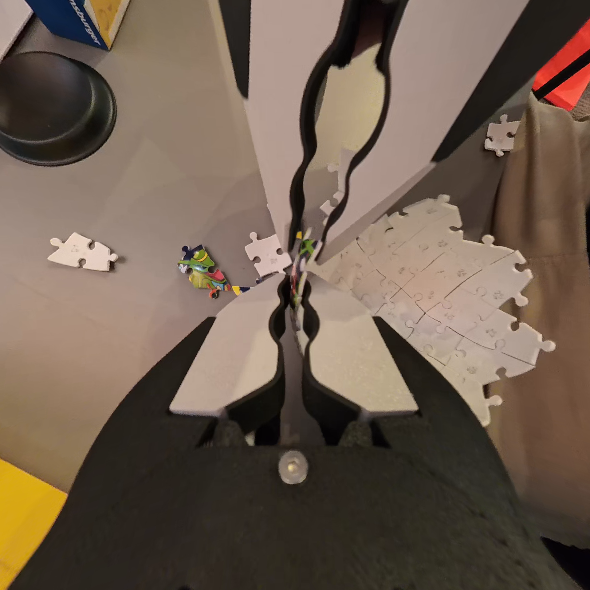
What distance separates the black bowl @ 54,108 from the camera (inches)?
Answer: About 7.0 inches.
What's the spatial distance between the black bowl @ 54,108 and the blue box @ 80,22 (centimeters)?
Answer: About 6.9 centimeters.
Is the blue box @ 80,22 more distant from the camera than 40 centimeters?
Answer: No.
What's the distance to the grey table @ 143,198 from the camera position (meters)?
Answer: About 0.189 meters.
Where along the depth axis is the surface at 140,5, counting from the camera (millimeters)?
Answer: About 208 millimeters.
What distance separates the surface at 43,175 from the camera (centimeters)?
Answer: About 18.4 centimeters.
